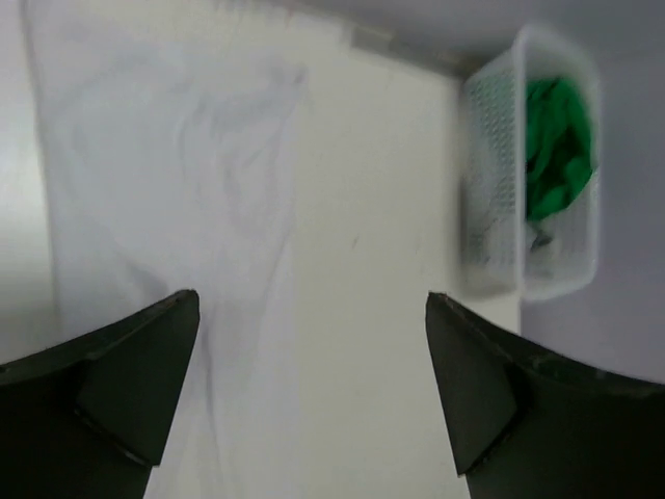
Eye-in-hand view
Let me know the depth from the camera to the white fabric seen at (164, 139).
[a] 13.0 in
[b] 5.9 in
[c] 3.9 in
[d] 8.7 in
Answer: [a] 13.0 in
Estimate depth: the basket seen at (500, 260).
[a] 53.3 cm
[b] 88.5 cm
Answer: [a] 53.3 cm
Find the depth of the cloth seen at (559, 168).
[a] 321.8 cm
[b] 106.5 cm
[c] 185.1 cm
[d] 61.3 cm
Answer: [d] 61.3 cm
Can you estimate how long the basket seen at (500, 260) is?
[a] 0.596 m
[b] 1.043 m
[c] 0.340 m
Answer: [c] 0.340 m
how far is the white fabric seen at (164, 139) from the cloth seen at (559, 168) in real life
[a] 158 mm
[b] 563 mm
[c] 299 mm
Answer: [b] 563 mm
